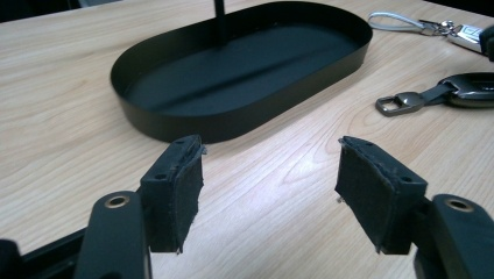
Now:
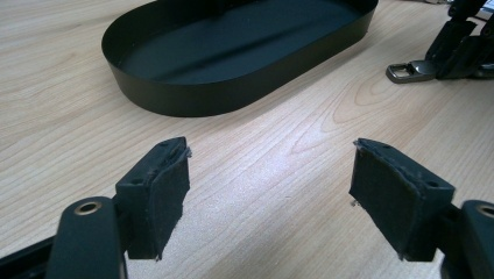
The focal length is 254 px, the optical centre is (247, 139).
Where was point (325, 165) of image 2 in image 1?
[315, 196]
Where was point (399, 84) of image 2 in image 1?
[389, 116]
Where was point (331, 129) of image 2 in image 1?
[323, 160]
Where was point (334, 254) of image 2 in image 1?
out of view
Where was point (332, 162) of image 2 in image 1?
[322, 193]
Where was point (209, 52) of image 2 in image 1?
[210, 82]
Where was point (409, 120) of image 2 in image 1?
[400, 152]
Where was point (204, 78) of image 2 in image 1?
[204, 107]
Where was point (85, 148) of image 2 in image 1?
[88, 173]
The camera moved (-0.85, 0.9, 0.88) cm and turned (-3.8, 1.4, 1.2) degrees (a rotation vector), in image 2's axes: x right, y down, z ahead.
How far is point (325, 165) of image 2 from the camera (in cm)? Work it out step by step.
Same point in image 1: (315, 196)
Lens distortion: small
Without the rotation = (315, 196) rotated by (3.8, -1.4, -1.2) degrees = (309, 177)
Parallax in x = 309 - 325 = -16 px
Pixels from centre = 309 - 247 = 62 px
Depth = (focal length * move right - pixels from centre * move ahead) / parallax = (254 * (-0.85) - 62 * 0.88) / (-16) = (-215.9 - 54.56) / (-16) = -270.46 / (-16) = 16.9 cm
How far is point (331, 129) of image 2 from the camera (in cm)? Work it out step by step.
Same point in image 1: (323, 160)
Lens distortion: small
Without the rotation = (323, 160) rotated by (3.8, -1.4, -1.2) degrees = (316, 142)
Parallax in x = 316 - 331 = -15 px
Pixels from centre = 316 - 247 = 69 px
Depth = (focal length * move right - pixels from centre * move ahead) / parallax = (254 * (-0.85) - 69 * 0.88) / (-15) = (-215.9 - 60.72) / (-15) = -276.62 / (-15) = 18.4 cm
